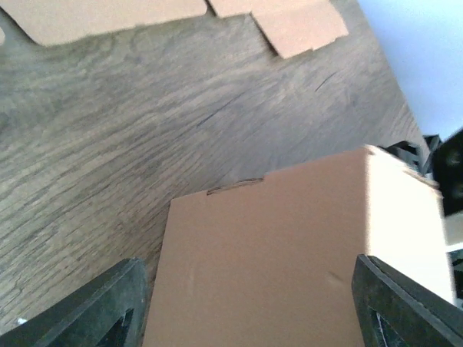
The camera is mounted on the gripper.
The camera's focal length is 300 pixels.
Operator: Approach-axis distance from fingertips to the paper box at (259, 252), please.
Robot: 4.4 centimeters forward.
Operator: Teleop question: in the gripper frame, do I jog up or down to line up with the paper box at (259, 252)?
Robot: Down.
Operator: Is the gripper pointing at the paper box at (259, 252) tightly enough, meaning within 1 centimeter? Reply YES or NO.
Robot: NO.
